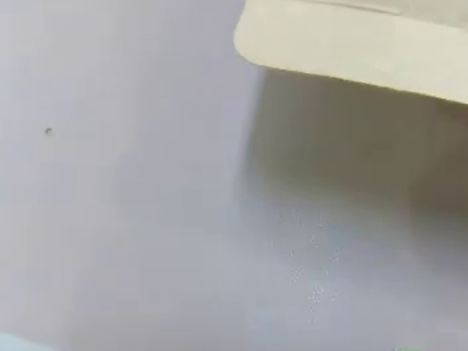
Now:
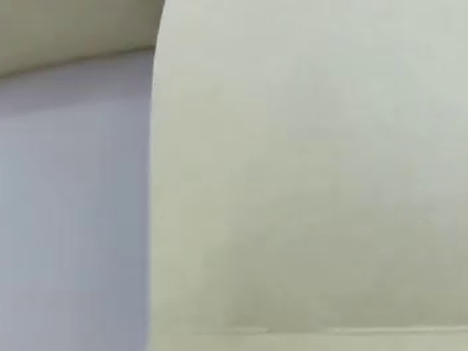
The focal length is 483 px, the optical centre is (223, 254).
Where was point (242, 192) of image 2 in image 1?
out of view
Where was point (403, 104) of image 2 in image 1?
out of view
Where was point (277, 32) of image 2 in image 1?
out of view
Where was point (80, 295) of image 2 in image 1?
[95, 23]
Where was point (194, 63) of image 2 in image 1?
out of view
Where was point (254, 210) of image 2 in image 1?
out of view
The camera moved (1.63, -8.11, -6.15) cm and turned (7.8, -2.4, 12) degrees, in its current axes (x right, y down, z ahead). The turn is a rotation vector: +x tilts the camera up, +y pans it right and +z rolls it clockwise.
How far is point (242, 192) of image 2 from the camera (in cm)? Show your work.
Match in image 1: out of view, so can't triangulate
Depth ≈ 16.8 cm
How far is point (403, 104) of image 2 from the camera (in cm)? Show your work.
Match in image 1: out of view, so can't triangulate
Depth ≈ 15.4 cm
